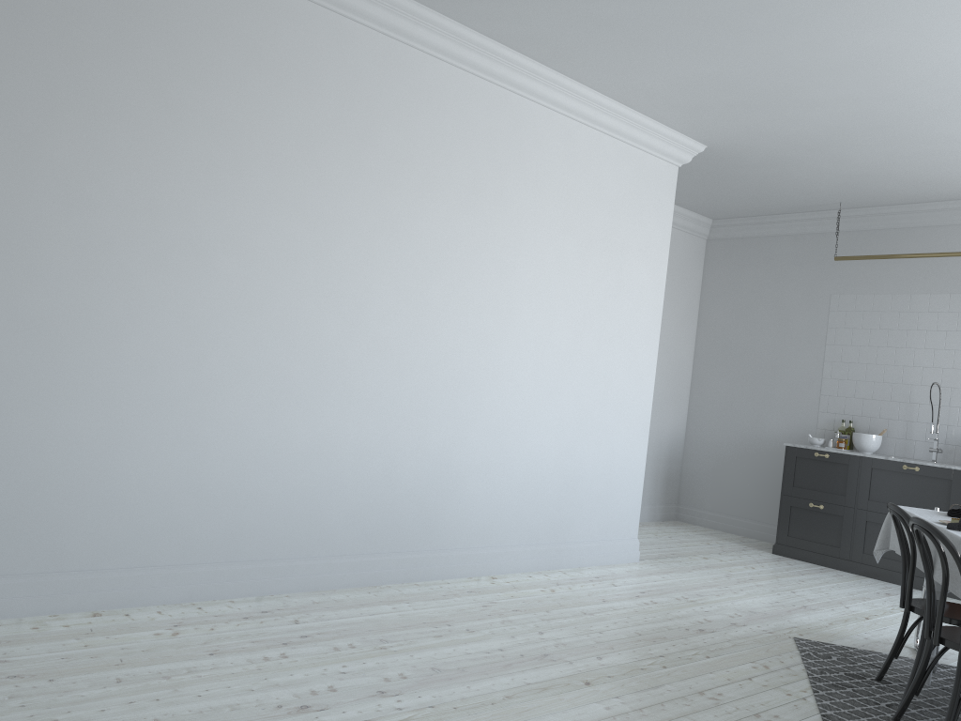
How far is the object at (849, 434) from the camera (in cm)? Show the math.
Edges: (849, 419), (848, 449)
True span ≈ 28.3 cm
Apparent span = √((849 - 848)² + (449 - 419)²) = 30 px
Focal length ≈ 830 px
Distance = focal length · true span / apparent span = 830 · 28.3 / 30 = 783.0 cm
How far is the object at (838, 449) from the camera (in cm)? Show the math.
Edges: (824, 447), (859, 452)
True span ≈ 32.6 cm
Apparent span = √((859 - 824)² + (452 - 447)²) = 35 px
Distance = focal length · true span / apparent span = 830 · 32.6 / 35 = 773.1 cm
